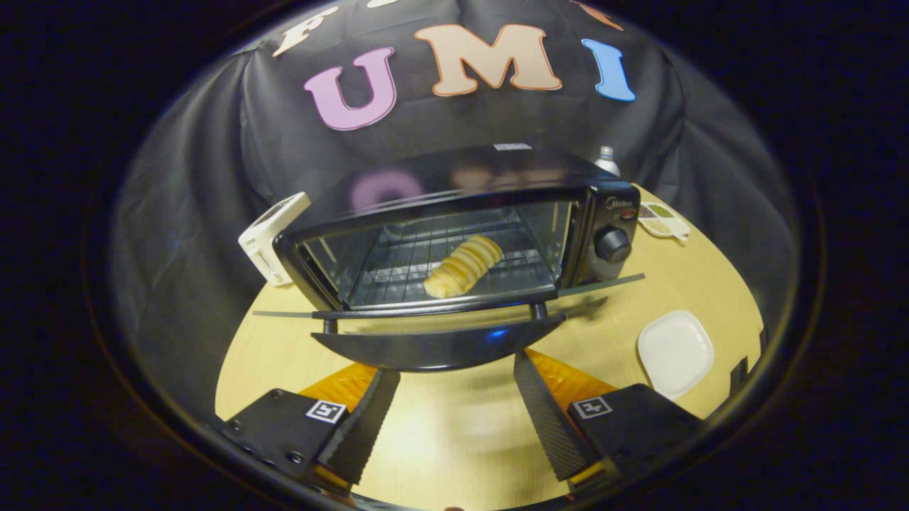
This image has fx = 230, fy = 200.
What's the yellow ridged bread roll's width?
a) 4.1cm b) 17.3cm c) 2.0cm d) 8.4cm
a
Tell me which of the yellow ridged bread roll and the black toaster oven is more distant from the lens.
a) the yellow ridged bread roll b) the black toaster oven
a
